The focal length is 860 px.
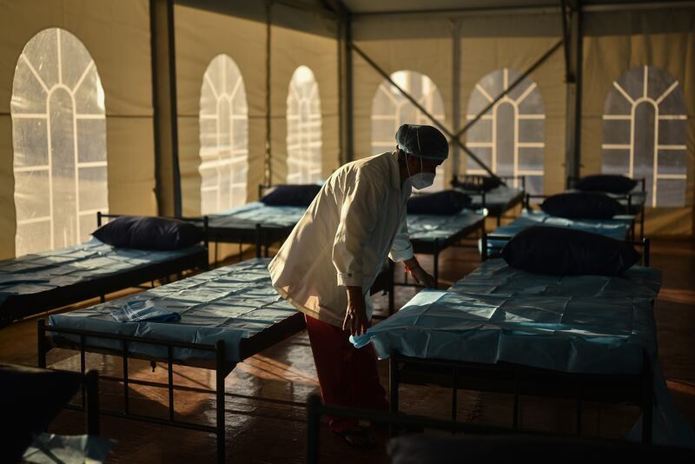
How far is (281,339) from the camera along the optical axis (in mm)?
3352

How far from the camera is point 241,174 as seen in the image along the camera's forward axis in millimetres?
7727

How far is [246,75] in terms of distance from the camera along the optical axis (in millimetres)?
7633

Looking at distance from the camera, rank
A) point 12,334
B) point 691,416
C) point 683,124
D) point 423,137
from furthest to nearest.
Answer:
1. point 683,124
2. point 12,334
3. point 691,416
4. point 423,137

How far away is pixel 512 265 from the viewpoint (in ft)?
13.8

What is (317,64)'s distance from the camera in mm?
8984

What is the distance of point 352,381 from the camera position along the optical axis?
3.30 meters

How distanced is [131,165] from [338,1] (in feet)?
12.9

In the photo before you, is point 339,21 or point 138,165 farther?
point 339,21

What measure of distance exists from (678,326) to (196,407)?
9.93 ft

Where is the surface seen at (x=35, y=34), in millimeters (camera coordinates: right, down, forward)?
(-1888, -1195, 5176)

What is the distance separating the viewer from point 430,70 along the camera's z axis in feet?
30.5

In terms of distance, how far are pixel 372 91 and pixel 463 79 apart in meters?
1.03

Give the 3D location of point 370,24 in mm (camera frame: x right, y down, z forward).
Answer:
(253, -2281, 9430)

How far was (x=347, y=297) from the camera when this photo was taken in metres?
3.16

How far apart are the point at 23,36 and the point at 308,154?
13.9 feet

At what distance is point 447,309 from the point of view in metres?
3.25

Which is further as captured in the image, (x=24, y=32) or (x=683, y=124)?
(x=683, y=124)

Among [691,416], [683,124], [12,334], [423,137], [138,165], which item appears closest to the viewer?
[423,137]

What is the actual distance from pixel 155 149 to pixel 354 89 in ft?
12.0

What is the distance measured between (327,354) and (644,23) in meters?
6.63

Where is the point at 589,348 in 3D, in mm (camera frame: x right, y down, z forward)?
(757, 366, 2680)

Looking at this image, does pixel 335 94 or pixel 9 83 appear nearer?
pixel 9 83
